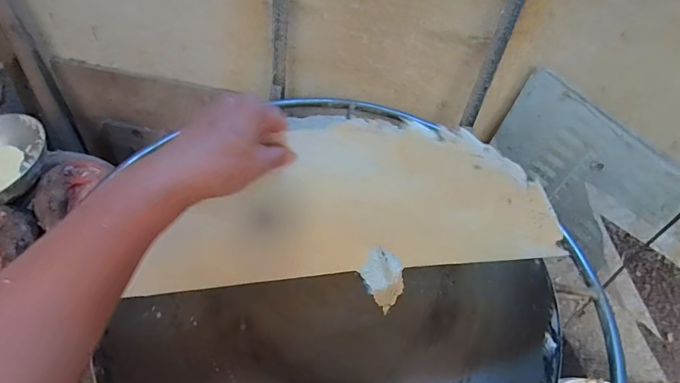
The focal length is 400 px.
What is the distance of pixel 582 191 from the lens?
812 mm

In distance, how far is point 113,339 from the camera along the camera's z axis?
0.489 metres

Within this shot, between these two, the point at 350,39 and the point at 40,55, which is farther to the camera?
the point at 40,55

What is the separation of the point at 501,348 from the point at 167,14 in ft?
3.372

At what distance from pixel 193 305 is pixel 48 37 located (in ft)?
2.938

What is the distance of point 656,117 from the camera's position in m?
0.896

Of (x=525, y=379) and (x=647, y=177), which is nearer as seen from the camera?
(x=525, y=379)

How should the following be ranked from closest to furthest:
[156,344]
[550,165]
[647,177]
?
1. [156,344]
2. [647,177]
3. [550,165]

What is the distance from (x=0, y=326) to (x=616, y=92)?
3.494 ft

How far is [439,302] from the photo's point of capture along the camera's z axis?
0.559 metres

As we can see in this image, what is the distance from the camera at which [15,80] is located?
995 mm

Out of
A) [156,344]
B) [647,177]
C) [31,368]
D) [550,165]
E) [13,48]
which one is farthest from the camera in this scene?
[13,48]

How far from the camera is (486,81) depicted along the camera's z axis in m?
0.809

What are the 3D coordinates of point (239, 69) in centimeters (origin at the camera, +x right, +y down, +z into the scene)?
(-25.4, -30.7, 100.0)

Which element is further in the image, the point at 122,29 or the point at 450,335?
the point at 122,29

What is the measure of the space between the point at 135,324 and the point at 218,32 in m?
0.729

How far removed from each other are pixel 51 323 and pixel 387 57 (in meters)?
0.813

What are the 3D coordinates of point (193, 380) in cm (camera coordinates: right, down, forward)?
(-17.4, 22.4, 47.2)

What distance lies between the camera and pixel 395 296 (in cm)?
55.0

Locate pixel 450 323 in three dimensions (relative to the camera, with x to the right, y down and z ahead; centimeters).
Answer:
(15.1, 18.0, 54.3)

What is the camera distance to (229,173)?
275mm

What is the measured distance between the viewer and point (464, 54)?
859mm

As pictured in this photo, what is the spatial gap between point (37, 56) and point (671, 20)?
4.661 feet
